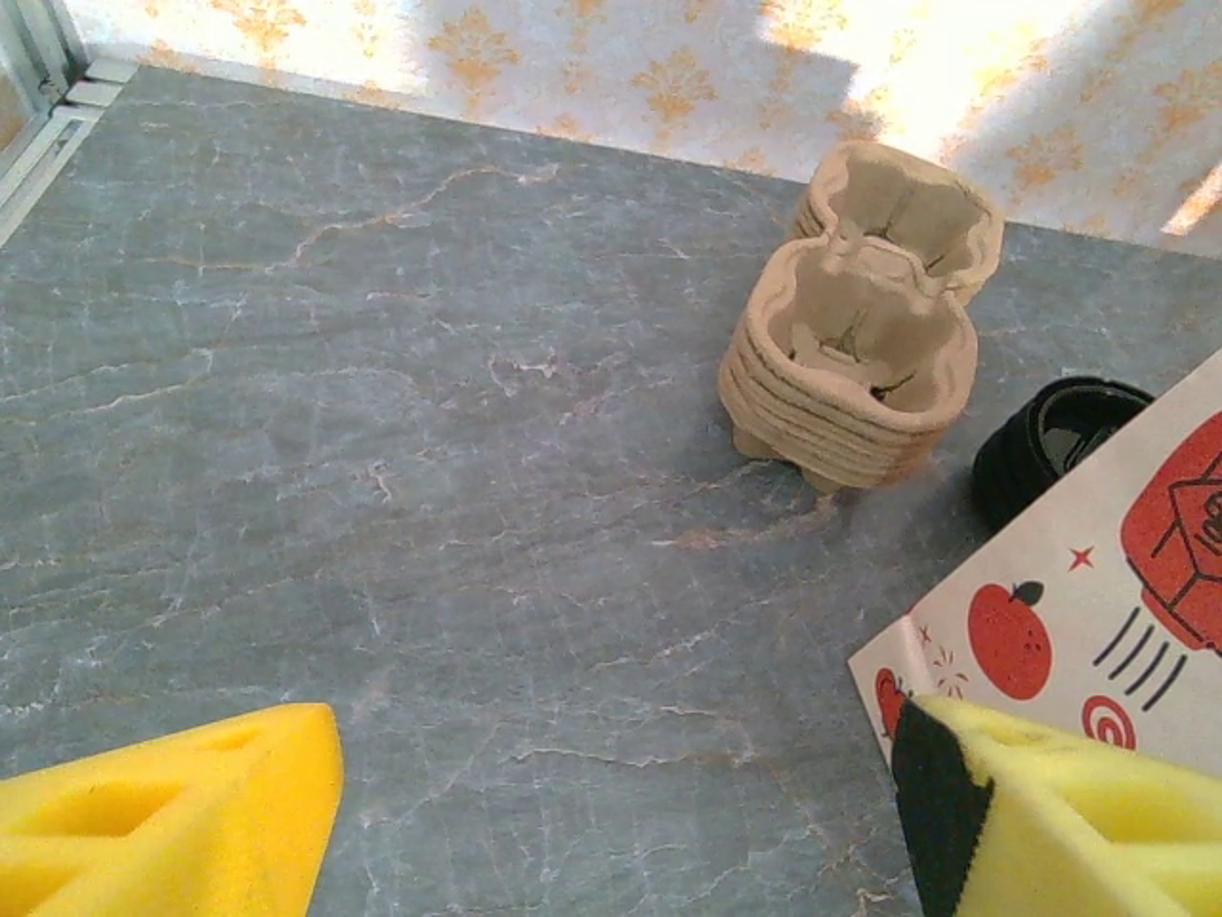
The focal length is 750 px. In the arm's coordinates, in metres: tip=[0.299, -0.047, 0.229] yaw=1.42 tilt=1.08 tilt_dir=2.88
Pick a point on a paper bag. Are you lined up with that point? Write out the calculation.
Paper bag: at (1079, 625)
Going straight down, the gripper lands at: (493, 901)
Offset right in the image ≈ 0.151 m
Offset up in the image ≈ 0.058 m
Image right, in the arm's axes = (cos(yaw), sin(yaw)) = (cos(1.42), sin(1.42)) = (0.150, 0.989)
Image up, in the arm's axes = (-sin(yaw), cos(yaw)) = (-0.989, 0.150)
Move = offset right × image right + offset up × image up = 0.151 × (0.150, 0.989) + 0.058 × (-0.989, 0.150) = (-0.035, 0.158) m
Target = tip + move = (0.299, -0.047) + (-0.035, 0.158) = (0.264, 0.111) m
Length of the move = √((-0.035)² + 0.158²) = 0.162 m
Lined up (within 0.02 m)? 0.162 ≥ 0.02, so no
